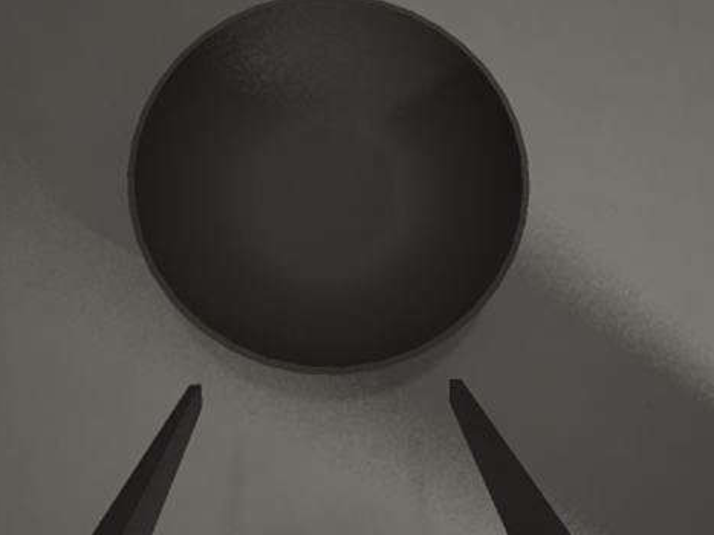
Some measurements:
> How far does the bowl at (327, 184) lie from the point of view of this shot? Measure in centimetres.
roughly 24.8 cm
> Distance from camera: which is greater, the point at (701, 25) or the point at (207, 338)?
the point at (701, 25)
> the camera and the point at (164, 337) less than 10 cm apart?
no
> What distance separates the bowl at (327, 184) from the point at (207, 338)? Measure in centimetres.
roughly 10.1 cm
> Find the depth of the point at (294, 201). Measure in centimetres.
roughly 24.6 cm
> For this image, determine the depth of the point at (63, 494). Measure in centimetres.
roughly 22.2 cm
